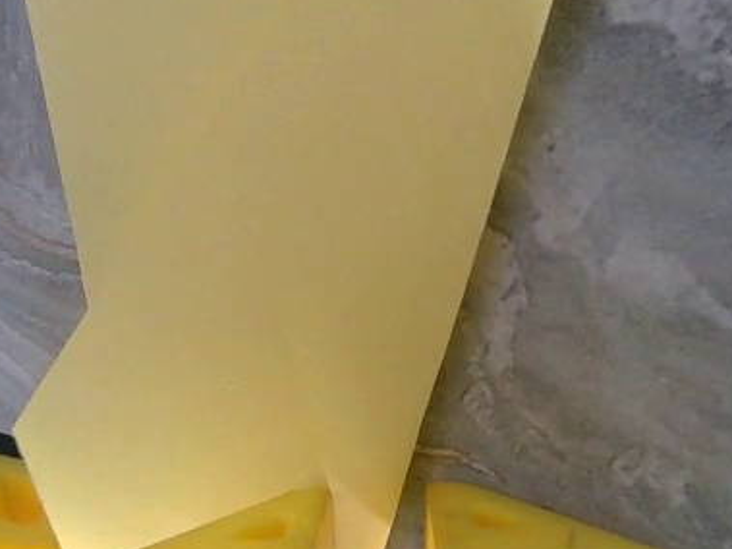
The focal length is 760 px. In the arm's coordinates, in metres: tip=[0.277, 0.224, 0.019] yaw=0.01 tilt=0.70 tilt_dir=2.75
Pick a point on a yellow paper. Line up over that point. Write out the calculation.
Yellow paper: at (286, 8)
Where the gripper would land: (400, 508)
Offset right in the image ≈ -0.012 m
Offset up in the image ≈ 0.062 m
Image right, in the arm's axes = (cos(yaw), sin(yaw)) = (cos(0.01), sin(0.01)) = (1.000, 0.010)
Image up, in the arm's axes = (-sin(yaw), cos(yaw)) = (-0.010, 1.000)
Move = offset right · image right + offset up · image up = -0.012 · (1.000, 0.010) + 0.062 · (-0.010, 1.000) = (-0.013, 0.062) m
Goal = tip + move = (0.277, 0.224) + (-0.013, 0.062) = (0.264, 0.286) m
Distance to move = √((-0.013)² + 0.062²) = 0.063 m
Lined up before moving (within 0.02 m)? 0.063 ≥ 0.02, so no
